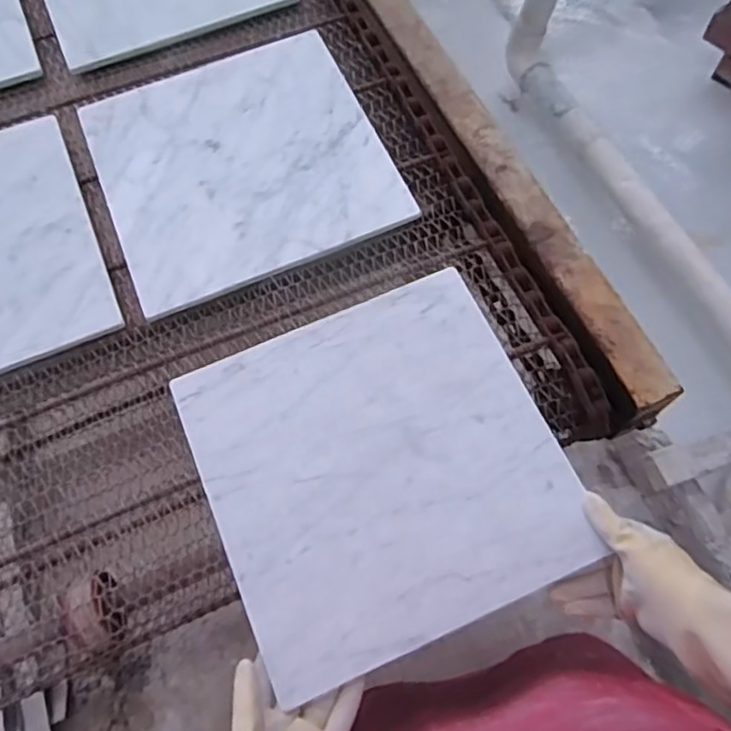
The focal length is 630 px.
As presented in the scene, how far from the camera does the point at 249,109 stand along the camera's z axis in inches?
28.56

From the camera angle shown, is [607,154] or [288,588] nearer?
[288,588]

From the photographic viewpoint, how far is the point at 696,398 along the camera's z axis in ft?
4.669

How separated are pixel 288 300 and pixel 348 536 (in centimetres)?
24.6

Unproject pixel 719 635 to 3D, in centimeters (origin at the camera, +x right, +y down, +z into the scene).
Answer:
(24.3, 18.5, 43.8)

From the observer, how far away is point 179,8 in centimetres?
79.6

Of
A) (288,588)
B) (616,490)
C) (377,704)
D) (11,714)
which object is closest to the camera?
(288,588)

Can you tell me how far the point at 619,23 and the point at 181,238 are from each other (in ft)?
5.053

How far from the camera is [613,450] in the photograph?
4.175ft

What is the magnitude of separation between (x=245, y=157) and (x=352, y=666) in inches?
20.47

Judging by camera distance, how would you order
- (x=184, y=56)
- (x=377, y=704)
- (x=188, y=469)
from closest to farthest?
(x=188, y=469), (x=377, y=704), (x=184, y=56)

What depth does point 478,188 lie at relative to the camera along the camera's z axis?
27.12 inches

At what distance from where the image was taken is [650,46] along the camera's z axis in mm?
1664

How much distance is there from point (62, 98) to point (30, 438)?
0.427 meters

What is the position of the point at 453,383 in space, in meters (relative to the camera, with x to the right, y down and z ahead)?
(0.082, 0.017, 0.591)

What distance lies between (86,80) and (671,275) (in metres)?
1.171

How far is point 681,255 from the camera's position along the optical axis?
1.316m

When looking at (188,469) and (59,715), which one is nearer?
(188,469)

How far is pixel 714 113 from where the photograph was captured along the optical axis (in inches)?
65.20

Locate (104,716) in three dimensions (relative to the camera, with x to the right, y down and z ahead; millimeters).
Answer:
(-464, 624, 1124)

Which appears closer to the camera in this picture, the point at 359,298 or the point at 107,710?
the point at 359,298

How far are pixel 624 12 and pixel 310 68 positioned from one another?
137.1 centimetres

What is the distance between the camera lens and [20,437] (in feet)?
1.937
